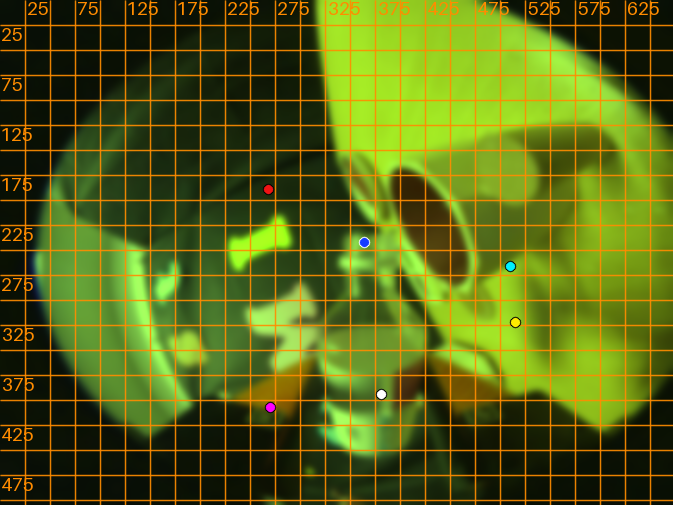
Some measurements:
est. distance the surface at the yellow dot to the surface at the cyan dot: 10.4 centimeters
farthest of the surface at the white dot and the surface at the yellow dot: the surface at the yellow dot
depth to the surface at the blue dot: 10.9 centimeters
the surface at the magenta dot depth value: 7.7 centimeters
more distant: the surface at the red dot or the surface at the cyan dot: the surface at the red dot
